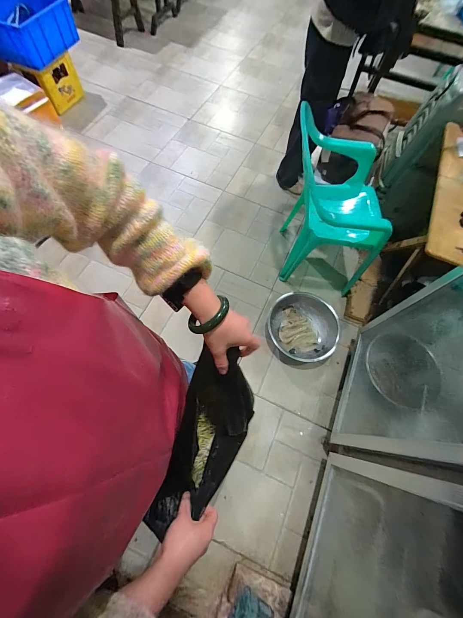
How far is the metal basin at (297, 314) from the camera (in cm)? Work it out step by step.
Edges: (266, 328), (340, 328)
Real size ≈ 40.2 cm
Apparent size = 340 - 266 = 74 px
Focal length ≈ 260 px
Depth = focal length · real size / apparent size = 260 · 40.2 / 74 = 141.2 cm
